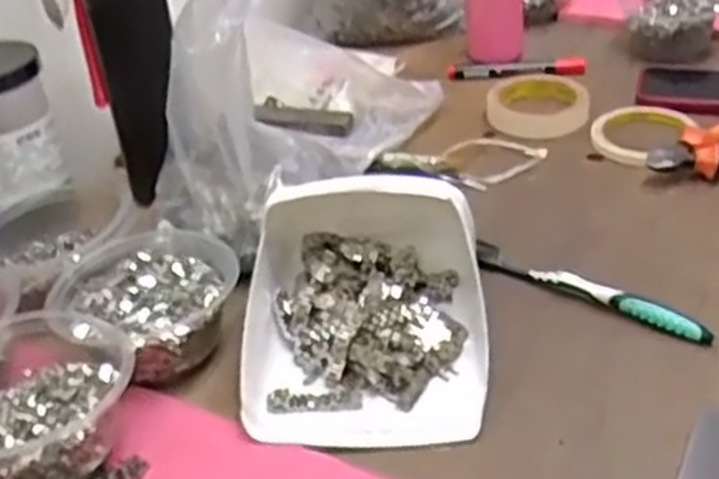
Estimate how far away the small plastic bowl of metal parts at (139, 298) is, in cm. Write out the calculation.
Edge pixels: (90, 252), (210, 356)
Actual size across the line of sight ≈ 10.6 cm
Apparent size = √((210 - 90)² + (356 - 252)²) = 159 px
Focal length ≈ 890 px
Depth = focal length · actual size / apparent size = 890 · 10.6 / 159 = 59.3 cm
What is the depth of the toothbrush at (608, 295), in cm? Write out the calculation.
Edge pixels: (477, 250), (714, 337)
Actual size across the line of sight ≈ 17.6 cm
Apparent size = √((714 - 477)² + (337 - 250)²) = 252 px
Depth = focal length · actual size / apparent size = 890 · 17.6 / 252 = 62.2 cm
